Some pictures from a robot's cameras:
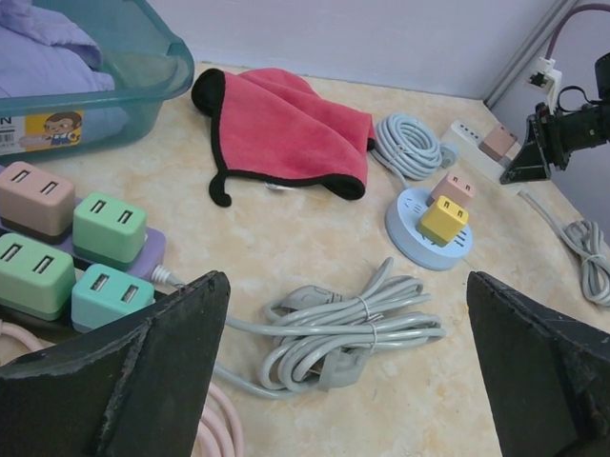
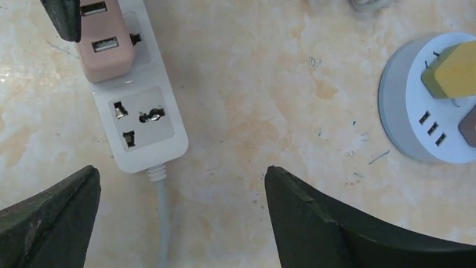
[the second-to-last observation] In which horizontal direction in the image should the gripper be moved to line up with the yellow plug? Right.
